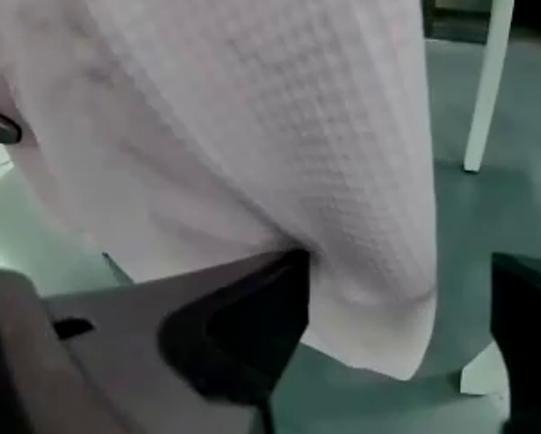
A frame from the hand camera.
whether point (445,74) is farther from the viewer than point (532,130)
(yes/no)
yes
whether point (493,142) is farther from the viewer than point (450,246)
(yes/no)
yes
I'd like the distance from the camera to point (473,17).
around 1.48 m
